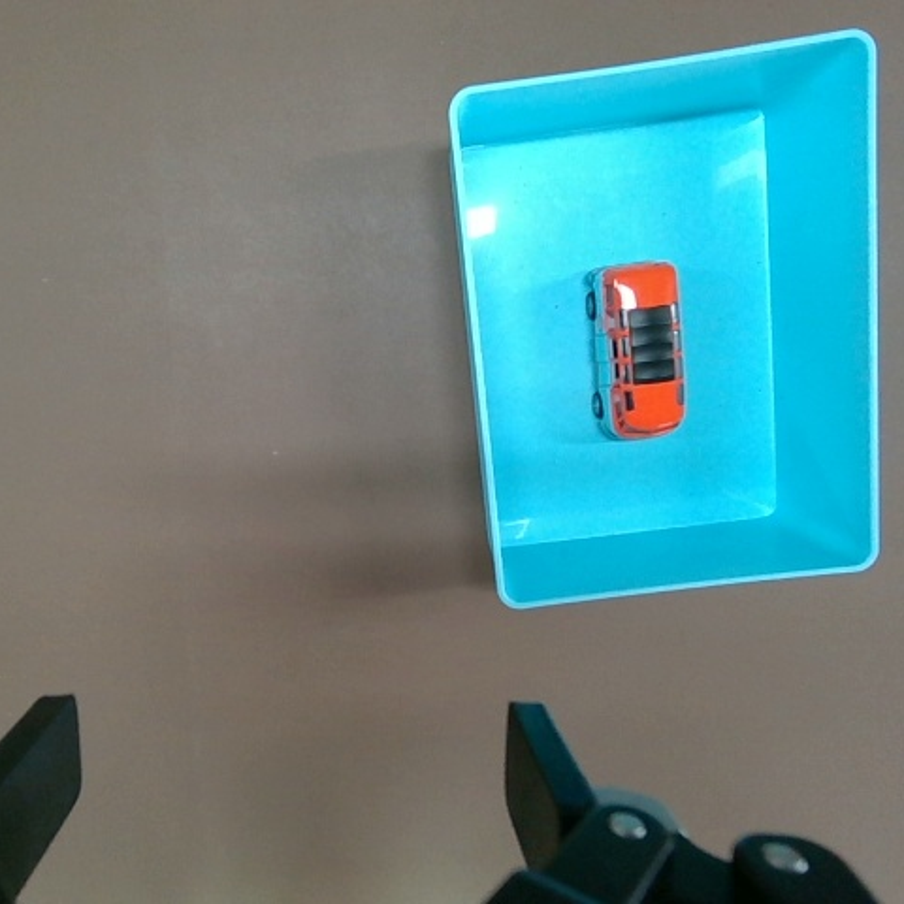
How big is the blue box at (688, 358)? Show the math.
Actual size ~ 32.2 cm
Edges: (659, 63), (711, 584)
Apparent size = sqrt((711 - 659)**2 + (584 - 63)**2) = 524 px
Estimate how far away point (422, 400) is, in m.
0.55
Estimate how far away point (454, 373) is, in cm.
54.5
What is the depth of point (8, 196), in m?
0.54
